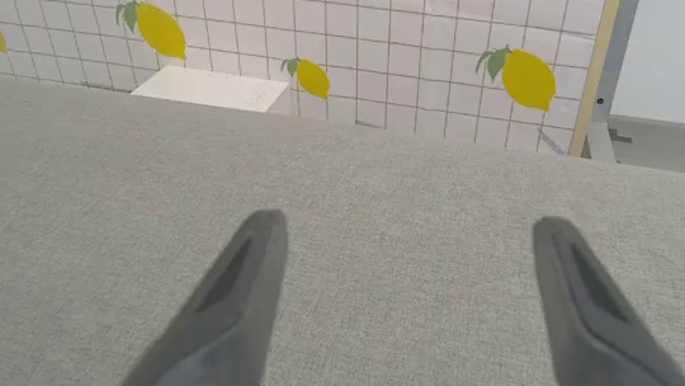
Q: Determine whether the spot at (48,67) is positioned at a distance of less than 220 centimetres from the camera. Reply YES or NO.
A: YES
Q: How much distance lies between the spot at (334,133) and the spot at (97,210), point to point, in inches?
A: 6.6 inches
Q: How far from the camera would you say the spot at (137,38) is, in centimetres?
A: 107.0 centimetres
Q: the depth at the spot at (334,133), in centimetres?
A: 45.4 centimetres
